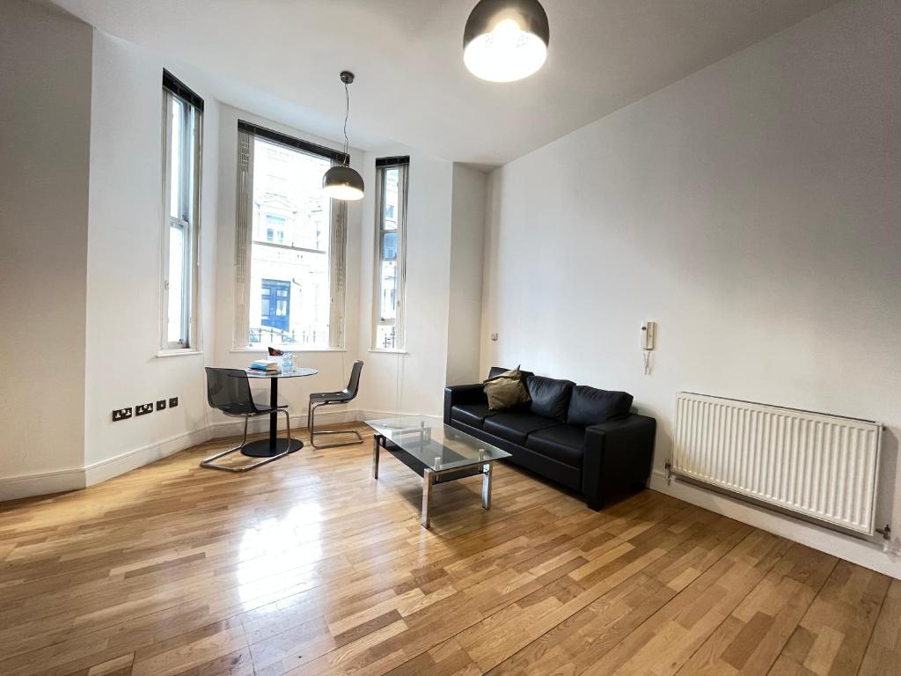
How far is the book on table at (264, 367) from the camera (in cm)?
371.1
